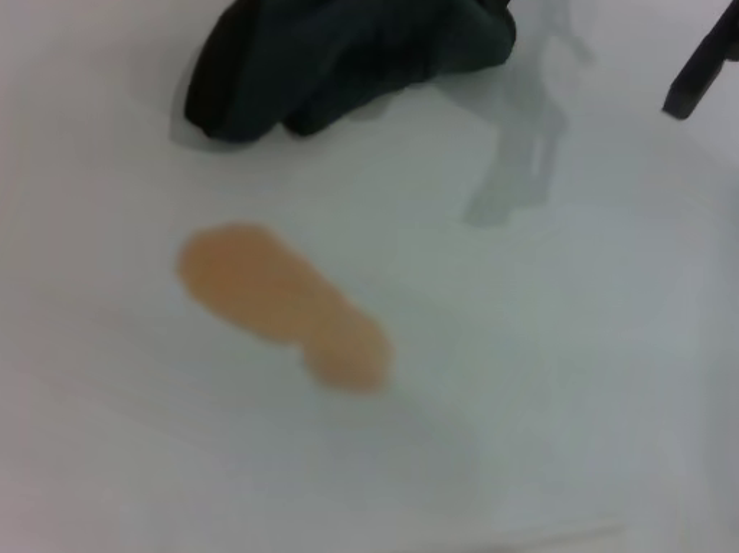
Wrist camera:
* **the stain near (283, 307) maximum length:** 3 inches
